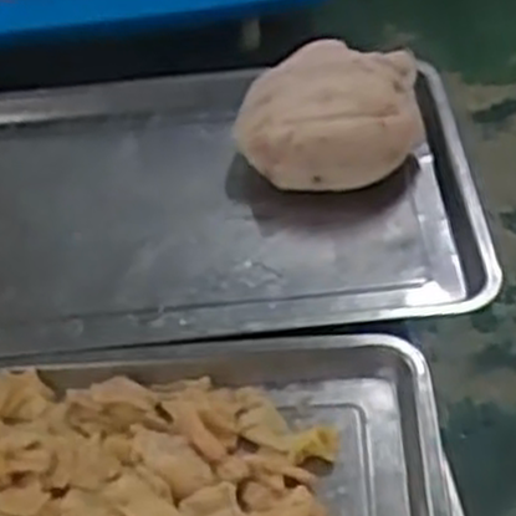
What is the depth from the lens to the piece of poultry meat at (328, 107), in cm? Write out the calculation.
Edge pixels: (232, 129), (424, 129)
Actual size parallel to the image plane ~ 17.8 cm
Size in the image = 424 - 232 = 192 px
Focal length ~ 990 px
Depth = focal length * actual size / size in the image = 990 * 17.8 / 192 = 91.8 cm
